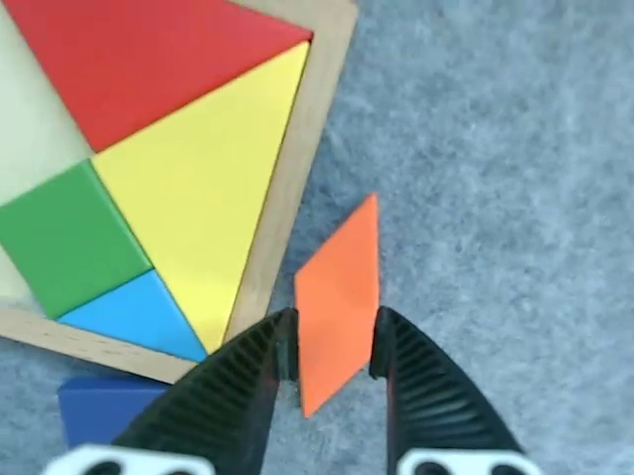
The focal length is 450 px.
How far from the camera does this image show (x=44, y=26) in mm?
122

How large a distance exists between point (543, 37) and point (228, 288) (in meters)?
0.116

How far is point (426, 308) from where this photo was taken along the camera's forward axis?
0.472 feet

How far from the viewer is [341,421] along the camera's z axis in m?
0.155

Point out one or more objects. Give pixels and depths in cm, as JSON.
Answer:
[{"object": "orange parallelogram", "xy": [340, 289], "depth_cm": 14.0}]

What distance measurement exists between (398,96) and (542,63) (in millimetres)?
41

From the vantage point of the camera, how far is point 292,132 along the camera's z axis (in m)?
0.126

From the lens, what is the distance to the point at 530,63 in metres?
0.127

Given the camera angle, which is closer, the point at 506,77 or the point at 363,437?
the point at 506,77

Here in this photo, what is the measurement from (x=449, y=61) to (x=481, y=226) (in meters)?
0.049

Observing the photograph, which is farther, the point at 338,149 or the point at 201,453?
the point at 338,149

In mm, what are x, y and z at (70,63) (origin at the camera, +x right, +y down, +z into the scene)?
(-67, -47, 124)

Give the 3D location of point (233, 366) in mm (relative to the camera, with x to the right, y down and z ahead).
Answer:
(-18, 28, 99)

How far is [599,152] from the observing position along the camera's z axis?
5.14 inches

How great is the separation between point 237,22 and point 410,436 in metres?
0.109

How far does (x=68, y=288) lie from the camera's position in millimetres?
136

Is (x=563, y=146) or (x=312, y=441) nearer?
(x=563, y=146)

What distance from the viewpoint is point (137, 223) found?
5.19 inches
